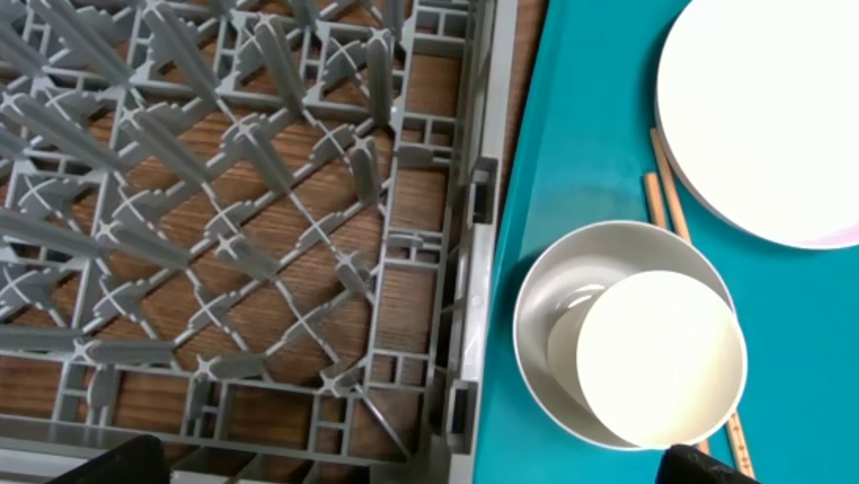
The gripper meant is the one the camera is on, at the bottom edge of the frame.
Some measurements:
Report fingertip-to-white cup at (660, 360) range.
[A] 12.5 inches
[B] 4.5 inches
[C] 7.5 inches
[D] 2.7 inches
[C]
